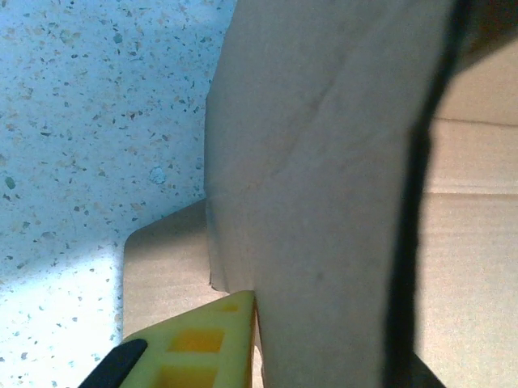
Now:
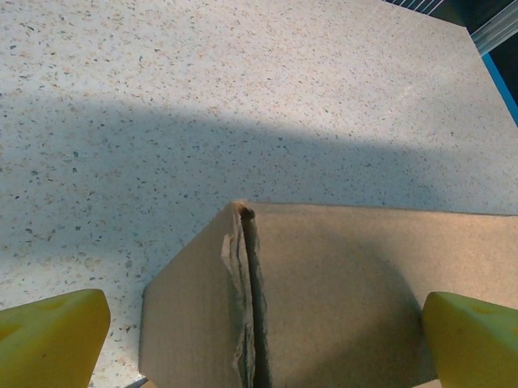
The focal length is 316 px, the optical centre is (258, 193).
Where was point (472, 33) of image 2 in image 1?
out of view
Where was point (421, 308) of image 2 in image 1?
moved
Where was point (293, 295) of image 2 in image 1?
moved
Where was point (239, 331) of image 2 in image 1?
moved
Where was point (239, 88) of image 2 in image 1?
out of view
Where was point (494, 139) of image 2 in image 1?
out of view
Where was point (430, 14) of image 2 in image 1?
out of view
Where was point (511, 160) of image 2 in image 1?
out of view
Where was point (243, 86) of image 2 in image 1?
out of view
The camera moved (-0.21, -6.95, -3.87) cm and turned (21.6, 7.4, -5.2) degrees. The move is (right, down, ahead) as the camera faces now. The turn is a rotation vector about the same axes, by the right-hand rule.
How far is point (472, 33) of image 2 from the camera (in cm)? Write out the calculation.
Same point in image 1: out of view, so can't triangulate
Estimated depth ≈ 62.7 cm
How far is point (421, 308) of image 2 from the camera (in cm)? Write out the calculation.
Same point in image 1: it moved, so can't triangulate
Estimated depth ≈ 9.6 cm
